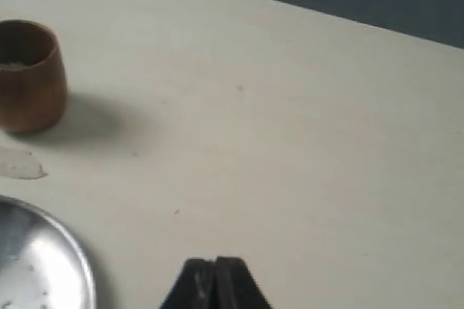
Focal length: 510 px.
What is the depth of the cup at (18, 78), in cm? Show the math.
True size ≈ 9.3 cm
Opposite edges: (9, 19), (27, 132)
Size in the image = √((27 − 9)² + (132 − 19)²) = 114 px
Distance = focal length × true size / size in the image = 510 × 9.3 / 114 = 41.6 cm
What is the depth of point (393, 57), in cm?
60.2
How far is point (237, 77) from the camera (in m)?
0.541
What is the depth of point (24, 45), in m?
0.433
